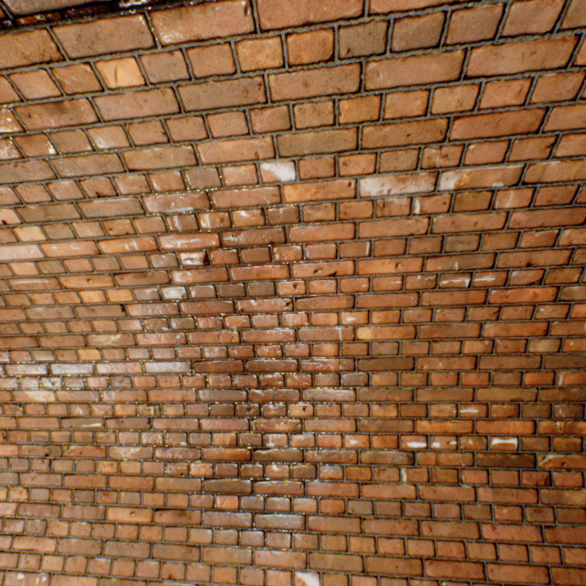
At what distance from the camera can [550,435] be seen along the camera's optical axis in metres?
1.56

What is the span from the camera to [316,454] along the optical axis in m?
1.71

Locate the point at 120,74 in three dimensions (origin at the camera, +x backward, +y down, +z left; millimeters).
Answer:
(-969, -722, 571)

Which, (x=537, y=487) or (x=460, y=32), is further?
(x=537, y=487)

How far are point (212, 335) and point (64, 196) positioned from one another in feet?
3.08

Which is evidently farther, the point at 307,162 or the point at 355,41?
the point at 307,162

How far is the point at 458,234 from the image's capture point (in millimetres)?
1287

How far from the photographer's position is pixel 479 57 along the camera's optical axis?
35.4 inches

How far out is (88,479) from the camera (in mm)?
1871

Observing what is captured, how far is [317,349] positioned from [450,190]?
0.98m

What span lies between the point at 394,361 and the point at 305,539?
1.15m

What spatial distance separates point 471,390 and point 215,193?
163cm

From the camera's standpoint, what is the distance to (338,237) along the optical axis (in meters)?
1.33

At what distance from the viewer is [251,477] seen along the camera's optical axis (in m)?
1.75

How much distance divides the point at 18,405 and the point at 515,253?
2985mm

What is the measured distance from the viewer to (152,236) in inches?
55.0

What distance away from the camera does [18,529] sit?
73.9 inches

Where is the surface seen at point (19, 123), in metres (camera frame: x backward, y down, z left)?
(-1.10, -0.64, 1.03)

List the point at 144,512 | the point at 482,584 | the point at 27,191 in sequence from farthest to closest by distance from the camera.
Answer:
the point at 144,512
the point at 482,584
the point at 27,191

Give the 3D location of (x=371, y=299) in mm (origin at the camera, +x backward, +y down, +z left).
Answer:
(-1475, 35, -394)

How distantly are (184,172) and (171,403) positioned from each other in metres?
1.34

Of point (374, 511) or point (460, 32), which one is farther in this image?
point (374, 511)

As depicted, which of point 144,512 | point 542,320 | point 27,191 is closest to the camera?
point 27,191
